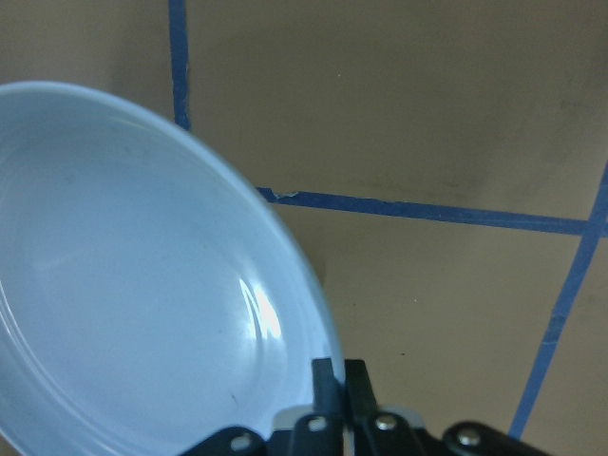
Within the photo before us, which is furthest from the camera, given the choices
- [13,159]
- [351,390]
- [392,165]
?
[392,165]

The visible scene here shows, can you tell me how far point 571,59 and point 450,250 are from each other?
0.393 ft

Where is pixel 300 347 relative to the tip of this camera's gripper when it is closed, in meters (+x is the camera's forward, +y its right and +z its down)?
(0.019, -0.014, -0.009)

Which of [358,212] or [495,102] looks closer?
[495,102]

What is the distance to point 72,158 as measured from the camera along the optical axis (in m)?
0.171

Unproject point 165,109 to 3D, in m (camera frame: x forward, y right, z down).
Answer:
(0.258, -0.082, -0.069)

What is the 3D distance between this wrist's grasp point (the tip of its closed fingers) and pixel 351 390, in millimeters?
27

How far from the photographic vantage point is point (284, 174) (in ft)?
0.870

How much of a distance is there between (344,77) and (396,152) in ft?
0.167

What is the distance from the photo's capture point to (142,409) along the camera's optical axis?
20.6cm

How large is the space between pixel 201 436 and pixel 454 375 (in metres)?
0.186

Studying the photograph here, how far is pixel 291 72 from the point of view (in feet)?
0.789

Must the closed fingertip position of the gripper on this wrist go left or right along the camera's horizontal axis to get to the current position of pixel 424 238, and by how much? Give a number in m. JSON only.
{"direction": "right", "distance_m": 0.061}

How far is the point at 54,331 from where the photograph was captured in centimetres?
19.9

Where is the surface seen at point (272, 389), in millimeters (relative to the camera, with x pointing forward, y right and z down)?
(189, -14, 69)

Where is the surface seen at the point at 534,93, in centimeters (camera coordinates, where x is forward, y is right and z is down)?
(22.9, 11.9, -7.0)

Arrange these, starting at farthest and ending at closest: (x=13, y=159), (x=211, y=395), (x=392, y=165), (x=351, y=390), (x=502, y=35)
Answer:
(x=392, y=165) > (x=502, y=35) > (x=211, y=395) > (x=13, y=159) > (x=351, y=390)

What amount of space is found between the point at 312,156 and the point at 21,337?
0.568 ft

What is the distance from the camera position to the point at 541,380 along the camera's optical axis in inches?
12.01

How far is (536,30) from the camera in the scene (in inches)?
8.57

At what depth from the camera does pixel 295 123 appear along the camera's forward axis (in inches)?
9.92

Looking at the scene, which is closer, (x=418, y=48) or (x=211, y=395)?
(x=211, y=395)

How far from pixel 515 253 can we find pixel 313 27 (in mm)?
176

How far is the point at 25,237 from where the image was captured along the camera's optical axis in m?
0.187

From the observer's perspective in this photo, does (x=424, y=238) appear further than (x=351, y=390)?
Yes

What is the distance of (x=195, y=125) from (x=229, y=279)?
0.362 ft

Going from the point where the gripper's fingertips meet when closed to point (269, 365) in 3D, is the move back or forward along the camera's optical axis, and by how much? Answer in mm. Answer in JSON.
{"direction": "forward", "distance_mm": 29}
